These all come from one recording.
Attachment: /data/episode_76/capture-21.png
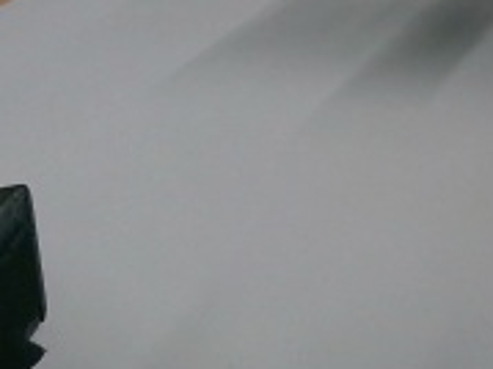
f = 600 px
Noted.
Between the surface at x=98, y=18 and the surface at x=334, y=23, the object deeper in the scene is the surface at x=98, y=18.
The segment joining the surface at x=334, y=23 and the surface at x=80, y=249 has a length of 22 centimeters.
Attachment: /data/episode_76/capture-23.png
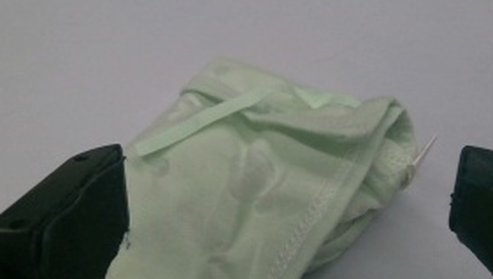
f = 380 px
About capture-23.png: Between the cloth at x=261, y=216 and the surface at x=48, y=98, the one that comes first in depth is the cloth at x=261, y=216.
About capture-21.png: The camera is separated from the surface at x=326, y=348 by 18 centimeters.
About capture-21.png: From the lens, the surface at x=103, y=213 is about 25 centimeters away.
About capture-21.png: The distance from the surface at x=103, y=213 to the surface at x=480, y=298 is 15 centimeters.
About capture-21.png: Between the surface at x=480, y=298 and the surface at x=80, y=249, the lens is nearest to the surface at x=480, y=298.
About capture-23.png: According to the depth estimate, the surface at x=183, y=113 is 16 centimeters from the camera.
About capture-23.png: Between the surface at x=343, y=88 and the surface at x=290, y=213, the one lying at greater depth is the surface at x=343, y=88.
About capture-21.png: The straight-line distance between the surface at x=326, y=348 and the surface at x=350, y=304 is 2 centimeters.
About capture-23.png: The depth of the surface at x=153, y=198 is 14 centimeters.
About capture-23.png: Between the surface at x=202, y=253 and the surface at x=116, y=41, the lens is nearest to the surface at x=202, y=253.
